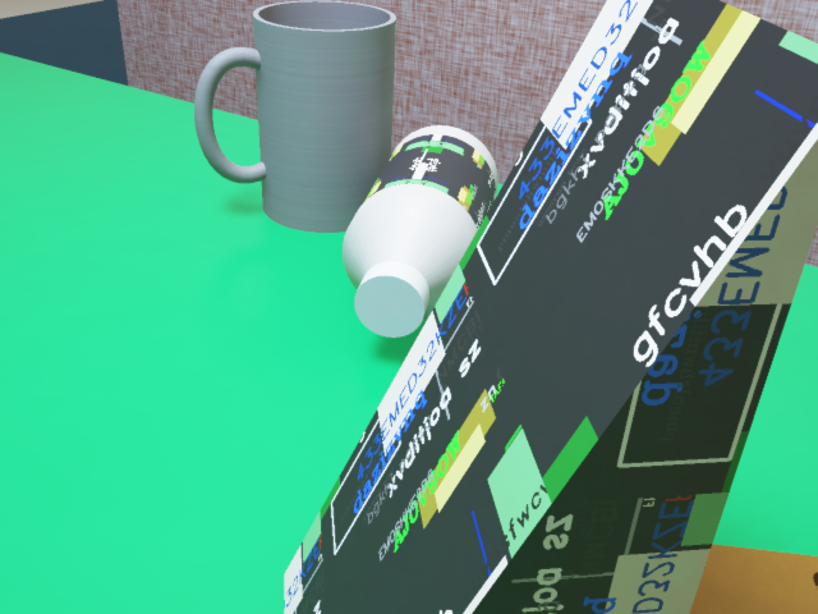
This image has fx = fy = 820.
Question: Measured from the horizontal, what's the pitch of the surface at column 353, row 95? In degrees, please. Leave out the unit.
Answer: 90

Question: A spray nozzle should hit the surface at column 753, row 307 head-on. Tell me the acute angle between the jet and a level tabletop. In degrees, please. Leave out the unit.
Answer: 0

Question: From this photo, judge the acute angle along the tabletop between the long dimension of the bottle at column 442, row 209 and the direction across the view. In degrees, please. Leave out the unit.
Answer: 79

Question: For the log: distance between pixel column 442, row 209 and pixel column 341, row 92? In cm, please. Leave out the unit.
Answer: 11.1

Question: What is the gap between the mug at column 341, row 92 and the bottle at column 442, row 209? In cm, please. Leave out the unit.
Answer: 0.6

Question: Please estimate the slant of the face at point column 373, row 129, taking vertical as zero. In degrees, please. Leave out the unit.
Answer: 0

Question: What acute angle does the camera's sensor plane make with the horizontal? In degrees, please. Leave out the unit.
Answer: 59

